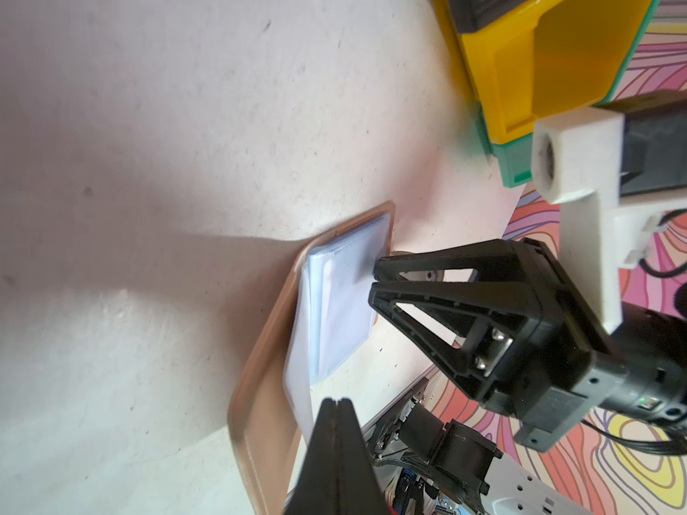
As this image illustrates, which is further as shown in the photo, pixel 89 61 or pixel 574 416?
pixel 574 416

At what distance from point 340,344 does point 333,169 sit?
0.369ft

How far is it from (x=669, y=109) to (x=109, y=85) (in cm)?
17.7

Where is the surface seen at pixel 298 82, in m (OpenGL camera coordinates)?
(-0.015, 0.056, -0.096)

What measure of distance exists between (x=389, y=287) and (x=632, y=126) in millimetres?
117

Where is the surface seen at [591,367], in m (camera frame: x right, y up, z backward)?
(0.105, -0.044, -0.127)

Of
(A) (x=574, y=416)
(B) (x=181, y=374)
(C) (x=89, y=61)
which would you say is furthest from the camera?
(A) (x=574, y=416)

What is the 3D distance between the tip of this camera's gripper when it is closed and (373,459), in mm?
400

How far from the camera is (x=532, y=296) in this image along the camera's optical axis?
0.148 m

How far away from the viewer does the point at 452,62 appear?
17.7 cm

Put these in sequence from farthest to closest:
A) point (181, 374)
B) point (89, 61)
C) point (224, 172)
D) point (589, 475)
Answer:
point (589, 475), point (181, 374), point (224, 172), point (89, 61)

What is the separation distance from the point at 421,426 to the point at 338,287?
0.392 m

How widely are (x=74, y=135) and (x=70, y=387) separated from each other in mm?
67

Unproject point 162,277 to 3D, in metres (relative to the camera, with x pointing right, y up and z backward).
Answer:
(-0.057, -0.006, -0.089)

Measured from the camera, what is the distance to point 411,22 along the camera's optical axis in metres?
0.131

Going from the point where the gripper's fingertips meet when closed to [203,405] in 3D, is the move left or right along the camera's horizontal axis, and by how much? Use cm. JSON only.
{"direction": "left", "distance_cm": 5.9}

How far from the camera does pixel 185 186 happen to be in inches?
3.24

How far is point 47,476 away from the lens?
0.282 feet

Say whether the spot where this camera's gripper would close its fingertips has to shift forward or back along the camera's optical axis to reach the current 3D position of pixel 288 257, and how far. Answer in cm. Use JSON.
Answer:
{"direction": "forward", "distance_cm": 3.2}

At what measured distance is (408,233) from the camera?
229 mm

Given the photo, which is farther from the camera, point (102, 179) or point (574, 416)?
point (574, 416)

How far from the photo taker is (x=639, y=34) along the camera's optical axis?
18.4cm

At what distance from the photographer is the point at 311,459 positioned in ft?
0.226

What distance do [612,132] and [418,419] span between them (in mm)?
452

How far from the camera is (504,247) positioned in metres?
0.180

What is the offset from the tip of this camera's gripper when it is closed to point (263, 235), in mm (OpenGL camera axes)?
(-28, 57, -16)

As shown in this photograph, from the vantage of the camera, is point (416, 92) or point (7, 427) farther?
point (416, 92)
